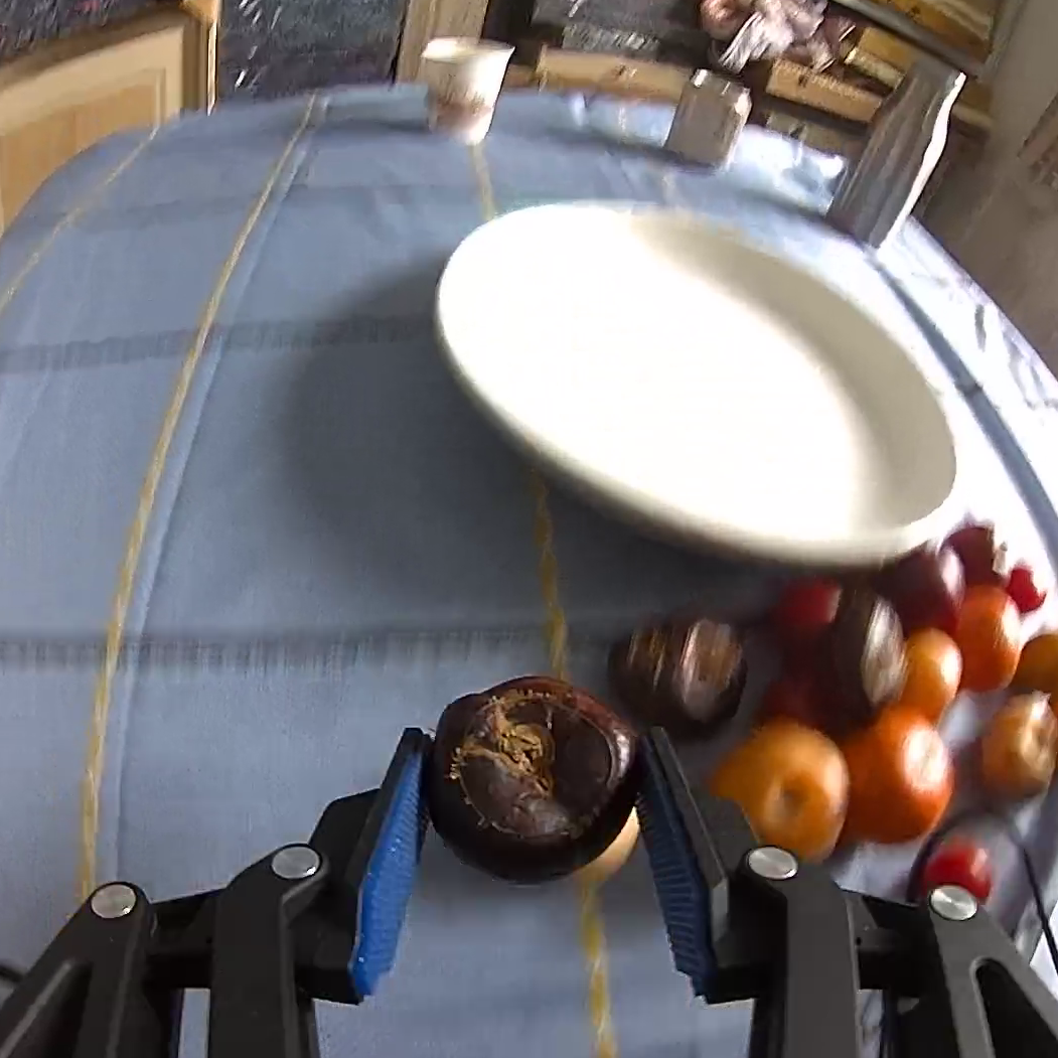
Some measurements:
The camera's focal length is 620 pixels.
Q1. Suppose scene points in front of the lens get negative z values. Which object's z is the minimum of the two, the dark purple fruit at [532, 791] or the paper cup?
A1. the paper cup

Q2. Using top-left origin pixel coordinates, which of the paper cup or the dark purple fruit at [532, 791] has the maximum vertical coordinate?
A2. the dark purple fruit

